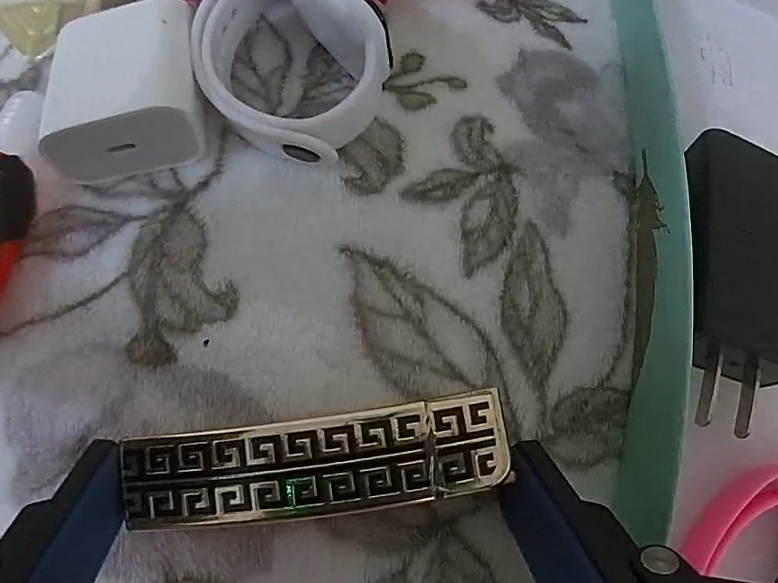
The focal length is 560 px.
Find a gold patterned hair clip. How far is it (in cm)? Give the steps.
Pixel: (313, 459)
Endpoints: (307, 419), (321, 517)
Apparent size = √((321 - 307)² + (517 - 419)²) = 99 px
Real size ≈ 2.0 cm
Distance from the camera = focal length · real size / apparent size = 560 · 2.0 / 99 = 11.3 cm
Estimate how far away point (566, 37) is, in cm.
14.9
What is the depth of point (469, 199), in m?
0.135
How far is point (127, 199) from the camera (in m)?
0.144
